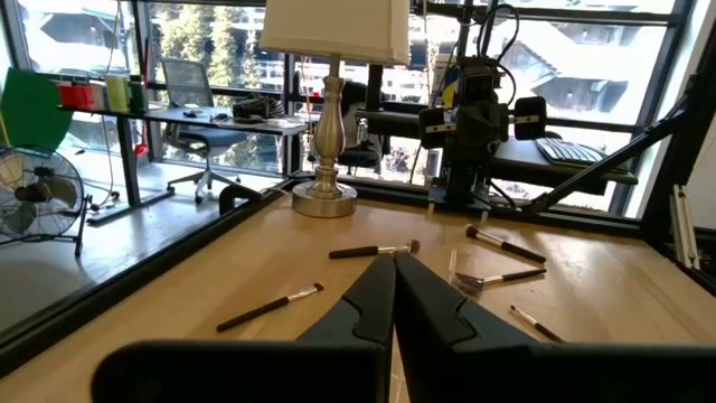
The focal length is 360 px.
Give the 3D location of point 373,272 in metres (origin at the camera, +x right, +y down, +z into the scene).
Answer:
(0.003, 0.016, 0.087)

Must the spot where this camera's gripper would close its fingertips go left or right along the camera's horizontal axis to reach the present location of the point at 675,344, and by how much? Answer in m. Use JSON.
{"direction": "right", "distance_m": 0.332}

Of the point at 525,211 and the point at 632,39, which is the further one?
the point at 632,39

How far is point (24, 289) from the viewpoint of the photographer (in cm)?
198.1

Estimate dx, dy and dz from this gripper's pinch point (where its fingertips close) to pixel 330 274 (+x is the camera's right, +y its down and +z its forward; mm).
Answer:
(-49, 70, 354)

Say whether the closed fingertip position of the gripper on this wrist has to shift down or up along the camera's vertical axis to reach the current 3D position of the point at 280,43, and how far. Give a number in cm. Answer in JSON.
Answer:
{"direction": "up", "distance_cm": 28.4}

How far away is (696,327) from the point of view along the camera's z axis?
424 mm

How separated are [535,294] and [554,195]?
34.1cm

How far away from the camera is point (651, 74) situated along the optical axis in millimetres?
3135

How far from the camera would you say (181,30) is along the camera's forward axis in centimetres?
344.7

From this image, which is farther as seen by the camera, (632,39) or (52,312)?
(632,39)

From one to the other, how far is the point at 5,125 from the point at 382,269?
3.72m

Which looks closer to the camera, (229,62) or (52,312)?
(52,312)

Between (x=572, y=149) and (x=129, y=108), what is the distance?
2818 mm

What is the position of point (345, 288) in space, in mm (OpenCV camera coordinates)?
(-20, 100, 439)

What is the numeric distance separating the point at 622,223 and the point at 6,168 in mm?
3473

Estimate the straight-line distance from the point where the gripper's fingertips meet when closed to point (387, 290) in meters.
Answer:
0.03

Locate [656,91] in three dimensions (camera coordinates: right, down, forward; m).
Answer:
(2.593, -1.004, 3.150)

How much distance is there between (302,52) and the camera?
1.934ft

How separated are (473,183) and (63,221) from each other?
3099 millimetres

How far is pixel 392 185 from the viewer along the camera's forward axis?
845 mm

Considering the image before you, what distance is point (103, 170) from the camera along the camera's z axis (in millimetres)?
3456

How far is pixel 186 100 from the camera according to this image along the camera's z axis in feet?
10.77

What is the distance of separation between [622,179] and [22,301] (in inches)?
104.72

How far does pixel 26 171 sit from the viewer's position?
99.37 inches

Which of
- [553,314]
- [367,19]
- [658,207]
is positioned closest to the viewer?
[553,314]

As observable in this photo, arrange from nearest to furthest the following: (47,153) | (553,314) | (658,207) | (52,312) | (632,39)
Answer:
1. (52,312)
2. (553,314)
3. (658,207)
4. (47,153)
5. (632,39)
